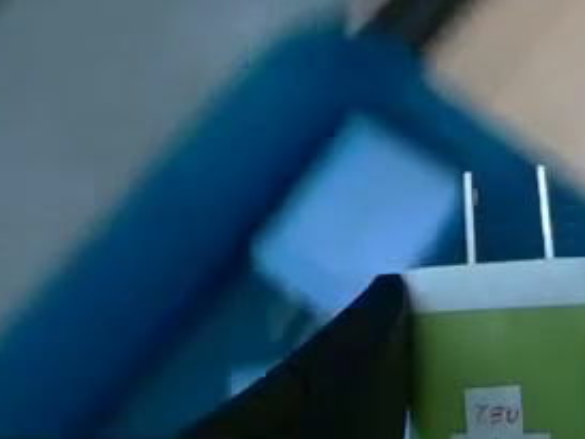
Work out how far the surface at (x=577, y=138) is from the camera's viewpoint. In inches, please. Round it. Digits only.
9

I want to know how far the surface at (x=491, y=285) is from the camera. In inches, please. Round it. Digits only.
4

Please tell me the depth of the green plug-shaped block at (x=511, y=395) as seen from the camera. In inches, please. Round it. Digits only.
3

